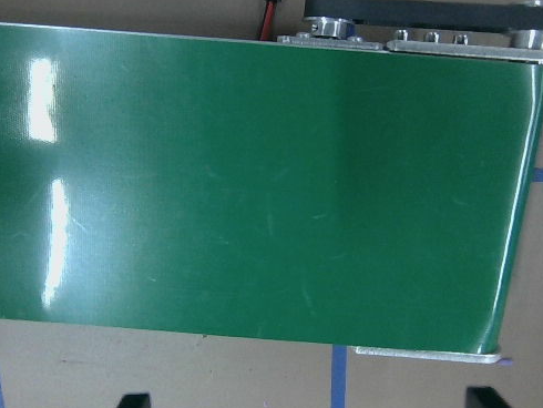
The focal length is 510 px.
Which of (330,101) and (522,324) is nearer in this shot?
(330,101)

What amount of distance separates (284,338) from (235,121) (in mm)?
117

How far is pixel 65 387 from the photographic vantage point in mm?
365

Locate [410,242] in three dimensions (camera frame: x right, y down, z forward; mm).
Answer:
(71, 19, 261)

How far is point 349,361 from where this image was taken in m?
0.36

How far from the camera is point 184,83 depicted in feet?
0.80

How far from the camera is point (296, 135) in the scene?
0.25 metres

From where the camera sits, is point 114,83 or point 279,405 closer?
point 114,83

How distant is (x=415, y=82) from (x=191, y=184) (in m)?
0.12

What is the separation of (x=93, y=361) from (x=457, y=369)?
0.839ft

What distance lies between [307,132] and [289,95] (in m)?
0.02

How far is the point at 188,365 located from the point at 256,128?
0.636 ft

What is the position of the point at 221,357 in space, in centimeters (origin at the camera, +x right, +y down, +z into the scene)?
(-3.5, 10.8, 35.8)

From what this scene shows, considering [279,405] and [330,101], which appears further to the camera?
[279,405]

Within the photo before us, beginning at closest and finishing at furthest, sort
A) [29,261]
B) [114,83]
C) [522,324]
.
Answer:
[114,83], [29,261], [522,324]

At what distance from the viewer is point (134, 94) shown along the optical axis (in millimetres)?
246

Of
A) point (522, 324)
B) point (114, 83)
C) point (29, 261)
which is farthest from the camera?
point (522, 324)

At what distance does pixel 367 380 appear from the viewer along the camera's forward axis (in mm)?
362

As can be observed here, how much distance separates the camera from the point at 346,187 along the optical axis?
25.5 cm

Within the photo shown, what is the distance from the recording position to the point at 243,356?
35.8 centimetres

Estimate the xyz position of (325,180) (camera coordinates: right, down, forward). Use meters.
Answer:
(0.027, -0.012, 0.254)

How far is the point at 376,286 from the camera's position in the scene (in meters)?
0.27

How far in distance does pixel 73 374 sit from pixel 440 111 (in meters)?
0.30
